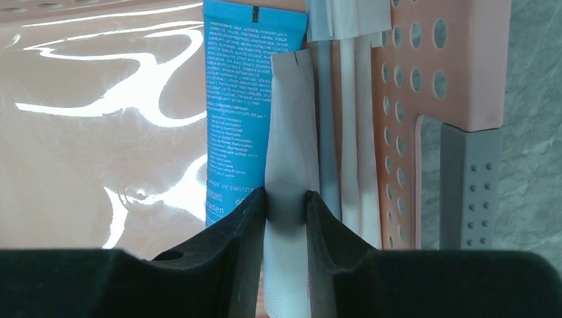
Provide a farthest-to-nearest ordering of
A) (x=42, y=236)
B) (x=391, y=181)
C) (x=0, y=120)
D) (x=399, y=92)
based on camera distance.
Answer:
(x=42, y=236) → (x=0, y=120) → (x=391, y=181) → (x=399, y=92)

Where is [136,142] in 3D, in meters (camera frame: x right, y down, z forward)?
(-0.077, -0.009, 0.174)

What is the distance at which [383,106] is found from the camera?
14.5cm

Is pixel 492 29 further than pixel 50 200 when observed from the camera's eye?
No

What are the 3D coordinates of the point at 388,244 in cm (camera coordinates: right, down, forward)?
(5.9, 4.7, 17.2)

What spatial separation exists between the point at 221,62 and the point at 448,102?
95 millimetres

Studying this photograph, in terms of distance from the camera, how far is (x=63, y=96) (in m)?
0.166

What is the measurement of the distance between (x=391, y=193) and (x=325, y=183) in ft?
0.108

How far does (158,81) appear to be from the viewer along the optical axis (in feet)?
0.534

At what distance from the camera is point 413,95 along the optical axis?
11.3 centimetres

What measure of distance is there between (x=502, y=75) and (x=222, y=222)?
0.297 ft

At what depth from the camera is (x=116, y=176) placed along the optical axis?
0.181m

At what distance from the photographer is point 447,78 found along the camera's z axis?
8.9 cm

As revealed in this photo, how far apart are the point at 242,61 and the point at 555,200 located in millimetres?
199

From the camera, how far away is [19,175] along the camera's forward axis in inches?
7.16

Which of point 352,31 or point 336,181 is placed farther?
point 336,181

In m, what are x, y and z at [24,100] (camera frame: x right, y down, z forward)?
(-0.130, -0.030, 0.167)

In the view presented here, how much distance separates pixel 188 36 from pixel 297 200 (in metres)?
0.094

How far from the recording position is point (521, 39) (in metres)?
0.153

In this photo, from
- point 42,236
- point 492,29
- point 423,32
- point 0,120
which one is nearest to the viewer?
point 492,29

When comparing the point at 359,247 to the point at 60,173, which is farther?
the point at 60,173

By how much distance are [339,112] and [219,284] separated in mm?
97

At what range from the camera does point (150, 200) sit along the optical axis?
18.6 centimetres
